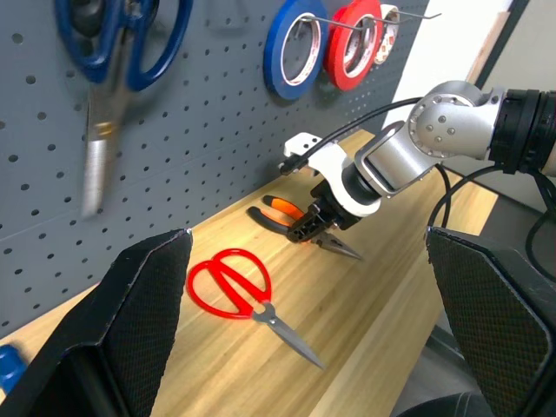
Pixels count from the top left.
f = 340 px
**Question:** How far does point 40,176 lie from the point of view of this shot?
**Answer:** Its depth is about 245 mm.

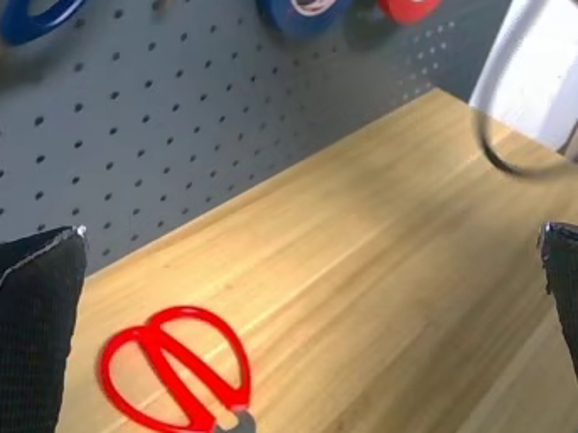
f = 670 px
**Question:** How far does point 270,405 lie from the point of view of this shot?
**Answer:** Its depth is about 383 mm.

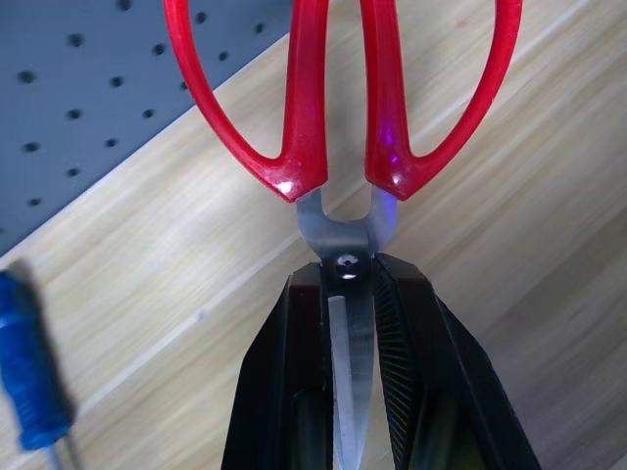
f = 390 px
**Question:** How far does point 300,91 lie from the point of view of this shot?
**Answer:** Its depth is about 86 mm.

